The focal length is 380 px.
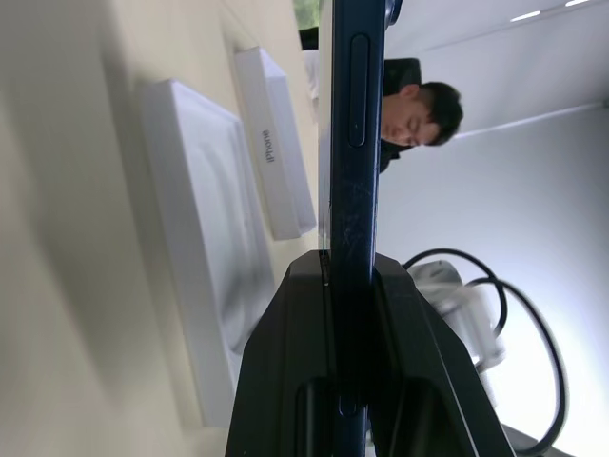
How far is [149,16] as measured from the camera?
7.52 inches

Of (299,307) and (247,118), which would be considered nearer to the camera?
(299,307)

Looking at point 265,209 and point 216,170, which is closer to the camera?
point 216,170

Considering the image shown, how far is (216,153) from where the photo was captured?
0.238 m

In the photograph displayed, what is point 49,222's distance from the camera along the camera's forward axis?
0.379ft

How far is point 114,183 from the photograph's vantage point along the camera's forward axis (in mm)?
146

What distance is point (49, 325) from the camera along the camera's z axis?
0.109m

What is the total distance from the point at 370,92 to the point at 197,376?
15.8cm

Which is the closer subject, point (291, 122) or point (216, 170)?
point (216, 170)

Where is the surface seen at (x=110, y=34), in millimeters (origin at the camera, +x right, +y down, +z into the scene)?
(-83, -84, 159)

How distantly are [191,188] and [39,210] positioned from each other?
7.4 centimetres

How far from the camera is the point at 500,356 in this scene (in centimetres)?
20.3

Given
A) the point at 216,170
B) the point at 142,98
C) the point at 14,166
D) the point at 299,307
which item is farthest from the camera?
the point at 216,170

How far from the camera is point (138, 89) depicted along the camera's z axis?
0.171 metres

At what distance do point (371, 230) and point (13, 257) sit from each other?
9.9 cm

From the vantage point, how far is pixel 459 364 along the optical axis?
6.3cm

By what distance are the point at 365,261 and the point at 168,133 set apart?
0.139 m

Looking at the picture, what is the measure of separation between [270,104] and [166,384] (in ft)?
0.827

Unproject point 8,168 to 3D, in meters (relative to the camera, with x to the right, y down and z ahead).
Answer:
(-0.084, -0.017, 0.105)

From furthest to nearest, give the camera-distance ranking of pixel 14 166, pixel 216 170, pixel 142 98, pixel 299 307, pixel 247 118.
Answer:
pixel 247 118 > pixel 216 170 > pixel 142 98 > pixel 14 166 > pixel 299 307

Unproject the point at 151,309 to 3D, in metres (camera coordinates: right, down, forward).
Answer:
(-0.063, 0.034, 0.155)

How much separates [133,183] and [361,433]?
0.433 ft

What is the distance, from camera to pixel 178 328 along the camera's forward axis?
171 mm
